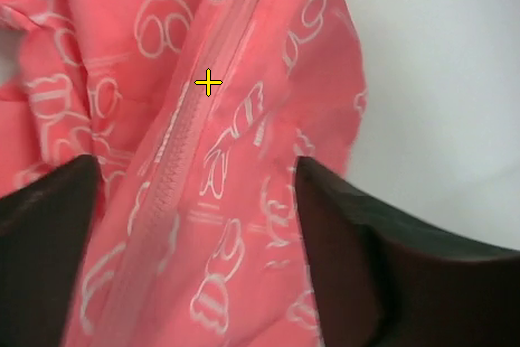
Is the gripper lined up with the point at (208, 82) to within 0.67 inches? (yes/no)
No

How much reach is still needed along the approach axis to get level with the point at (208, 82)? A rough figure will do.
Only counting the approach direction, the point at (208, 82) is forward of the fingertip plane by 3 inches.

